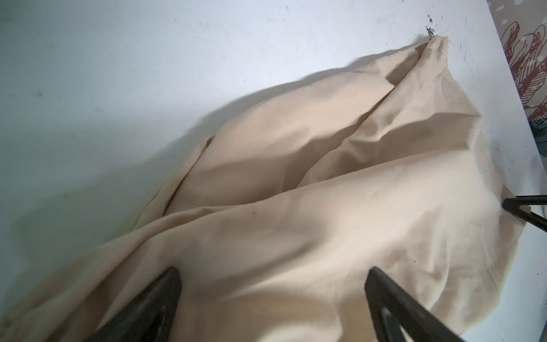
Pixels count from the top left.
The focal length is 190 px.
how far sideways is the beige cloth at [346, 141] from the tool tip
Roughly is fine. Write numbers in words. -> right by three inches
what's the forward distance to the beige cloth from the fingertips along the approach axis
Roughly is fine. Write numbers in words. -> four inches
